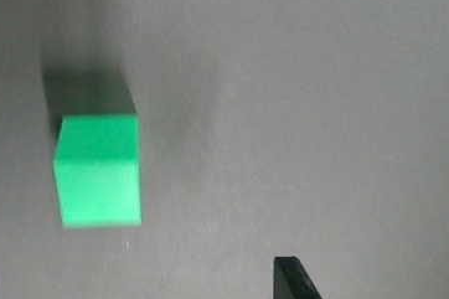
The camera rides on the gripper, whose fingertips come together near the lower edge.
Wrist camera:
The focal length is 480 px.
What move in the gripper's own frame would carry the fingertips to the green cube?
In the tool frame, the green cube is offset from the fingertips by 1.8 cm left, 3.8 cm up and 3.7 cm forward.
